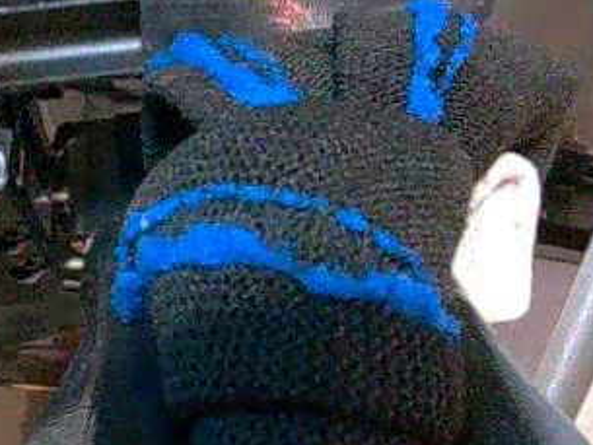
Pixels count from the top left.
How far is the knit @ (302, 292) from me, looking through this camera?
(A) 2.4 in (B) 22.8 in (C) 5.1 in (D) 10.8 in
(A)
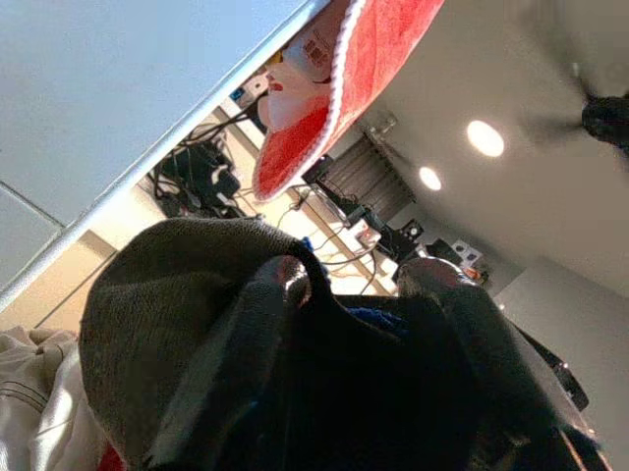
How far is the knit @ (188, 285) from me, looking through this camera?
(A) 8.1 in (B) 4.0 in
(B)
